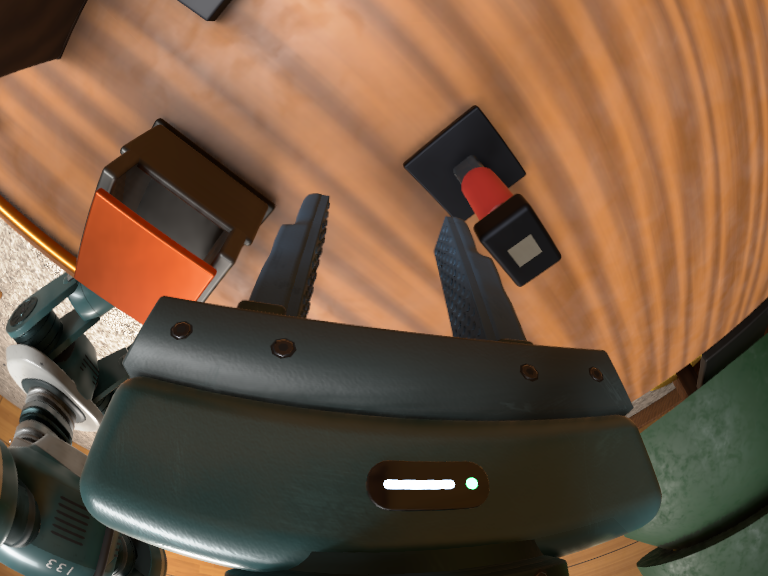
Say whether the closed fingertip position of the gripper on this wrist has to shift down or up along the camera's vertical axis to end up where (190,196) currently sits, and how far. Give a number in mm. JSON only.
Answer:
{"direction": "up", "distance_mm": 27}

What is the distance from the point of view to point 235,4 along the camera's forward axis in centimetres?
14.9

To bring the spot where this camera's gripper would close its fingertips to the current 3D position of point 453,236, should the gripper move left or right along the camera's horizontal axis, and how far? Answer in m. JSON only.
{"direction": "right", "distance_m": 0.028}

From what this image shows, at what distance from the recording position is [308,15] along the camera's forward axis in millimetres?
162

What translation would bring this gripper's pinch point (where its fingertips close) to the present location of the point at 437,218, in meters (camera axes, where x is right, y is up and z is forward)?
(0.043, 0.028, 0.120)

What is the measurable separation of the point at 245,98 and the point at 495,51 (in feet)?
0.570

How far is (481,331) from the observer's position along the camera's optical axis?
0.312ft

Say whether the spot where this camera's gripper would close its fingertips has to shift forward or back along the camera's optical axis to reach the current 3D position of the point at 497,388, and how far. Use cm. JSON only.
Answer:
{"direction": "back", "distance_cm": 8.8}

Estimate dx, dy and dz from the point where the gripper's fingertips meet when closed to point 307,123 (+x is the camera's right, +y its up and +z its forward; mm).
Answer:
(-53, 85, 62)

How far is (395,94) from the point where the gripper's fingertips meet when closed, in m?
0.115

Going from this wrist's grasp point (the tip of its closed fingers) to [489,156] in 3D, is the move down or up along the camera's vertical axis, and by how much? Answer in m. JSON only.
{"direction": "up", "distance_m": 0.068}

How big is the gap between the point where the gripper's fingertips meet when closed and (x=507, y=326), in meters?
0.077

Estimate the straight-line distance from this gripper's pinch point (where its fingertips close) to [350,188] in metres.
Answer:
0.112

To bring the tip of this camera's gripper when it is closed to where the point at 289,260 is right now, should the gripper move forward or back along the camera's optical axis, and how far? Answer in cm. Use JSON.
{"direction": "back", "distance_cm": 5.1}

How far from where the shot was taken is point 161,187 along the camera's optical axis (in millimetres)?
221

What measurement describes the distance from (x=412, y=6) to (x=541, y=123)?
0.416 ft

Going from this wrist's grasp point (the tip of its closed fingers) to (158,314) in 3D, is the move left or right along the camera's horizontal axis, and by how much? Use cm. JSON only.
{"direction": "left", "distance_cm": 4.6}

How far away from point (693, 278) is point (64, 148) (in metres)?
0.746

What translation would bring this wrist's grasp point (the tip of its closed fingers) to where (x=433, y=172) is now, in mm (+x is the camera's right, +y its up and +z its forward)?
(36, 55, 85)

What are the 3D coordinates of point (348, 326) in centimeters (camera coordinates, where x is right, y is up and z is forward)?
(-0.7, -0.8, 6.7)
